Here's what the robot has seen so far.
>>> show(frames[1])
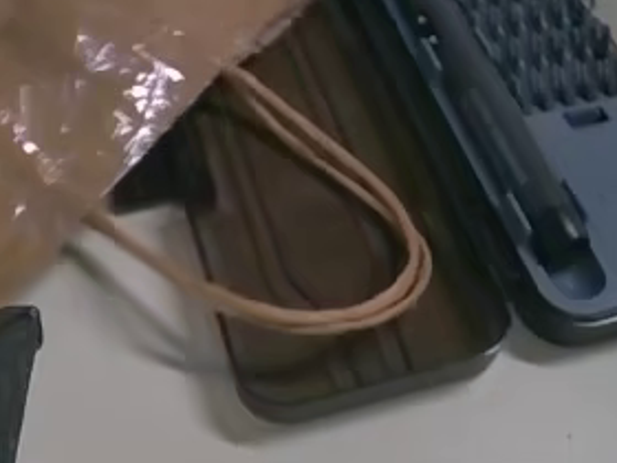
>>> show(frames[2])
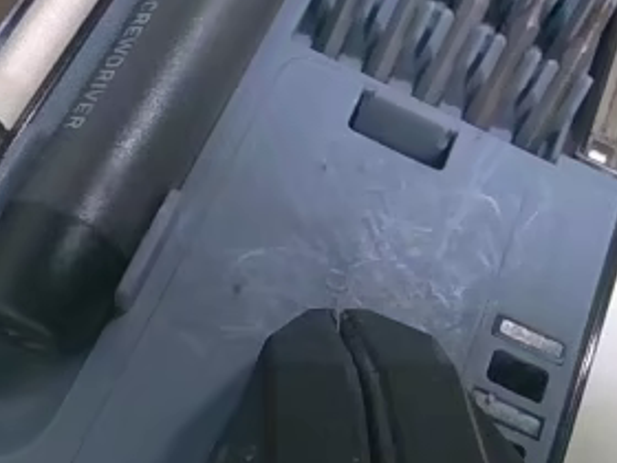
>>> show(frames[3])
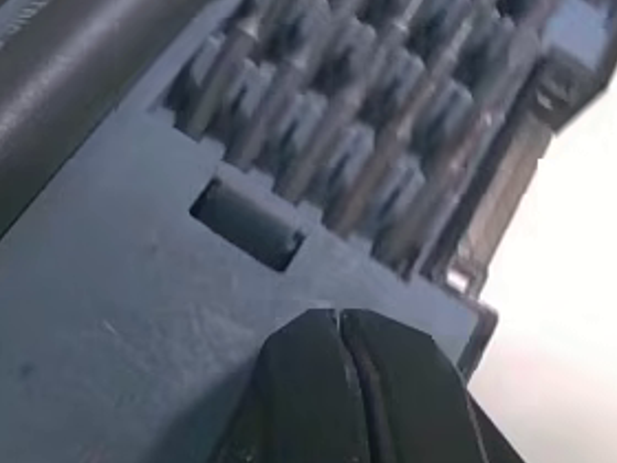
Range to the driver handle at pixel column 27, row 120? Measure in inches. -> 4.1 inches.
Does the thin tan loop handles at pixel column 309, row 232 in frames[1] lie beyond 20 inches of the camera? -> No.
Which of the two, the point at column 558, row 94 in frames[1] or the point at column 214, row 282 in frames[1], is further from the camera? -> The point at column 558, row 94 in frames[1].
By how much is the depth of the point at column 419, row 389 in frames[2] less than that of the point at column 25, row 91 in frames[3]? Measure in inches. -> 1.2 inches.
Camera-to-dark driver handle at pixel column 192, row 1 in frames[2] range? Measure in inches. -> 4.5 inches.
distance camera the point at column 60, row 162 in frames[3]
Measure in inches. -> 4.2 inches.
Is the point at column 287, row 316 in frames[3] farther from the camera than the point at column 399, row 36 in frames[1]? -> No.
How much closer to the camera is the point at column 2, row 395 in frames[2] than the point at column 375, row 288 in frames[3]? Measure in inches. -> 0.9 inches.
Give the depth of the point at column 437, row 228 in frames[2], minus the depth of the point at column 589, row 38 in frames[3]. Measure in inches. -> -1.3 inches.
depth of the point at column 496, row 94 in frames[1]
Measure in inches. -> 10.9 inches.
